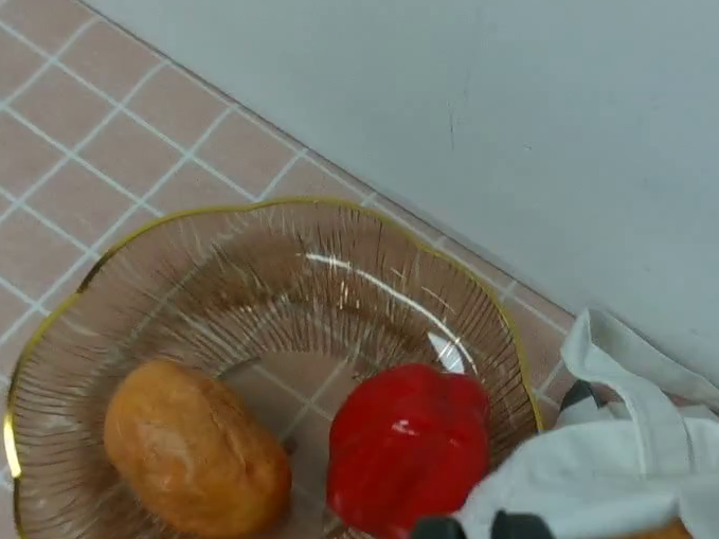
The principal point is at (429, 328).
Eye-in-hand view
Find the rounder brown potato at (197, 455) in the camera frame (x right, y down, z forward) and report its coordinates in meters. (-0.103, 0.056, 0.429)
